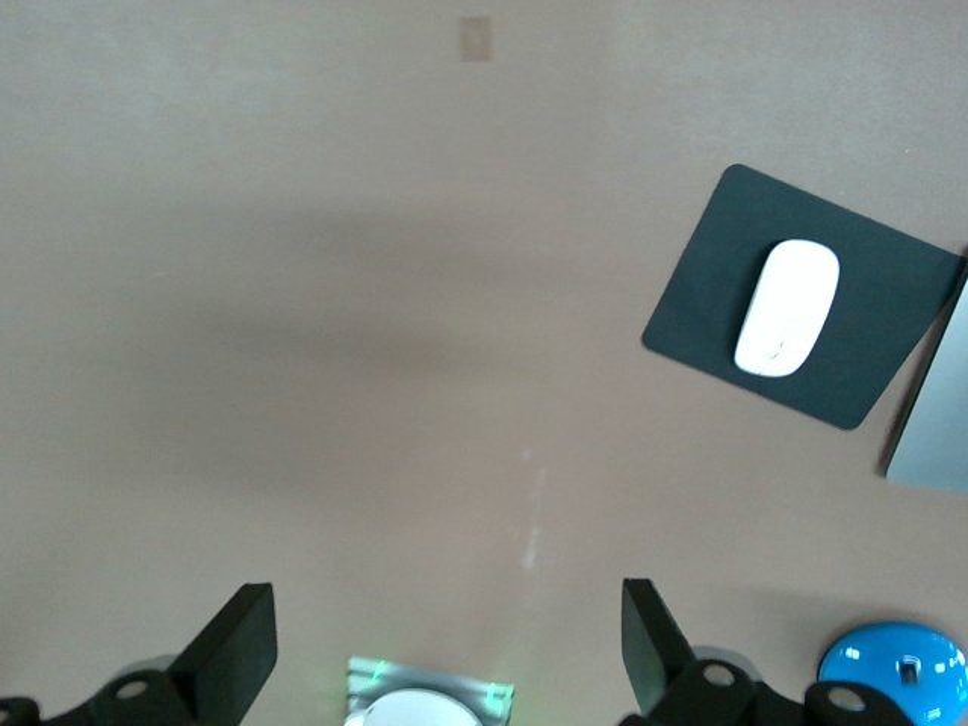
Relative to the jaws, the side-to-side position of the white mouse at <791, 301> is 24.6 centimeters to the right.
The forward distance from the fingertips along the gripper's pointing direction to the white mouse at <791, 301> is 29.9 centimeters.
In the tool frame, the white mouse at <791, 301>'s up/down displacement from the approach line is 8.9 centimeters up.
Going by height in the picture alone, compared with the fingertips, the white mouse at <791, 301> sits higher.
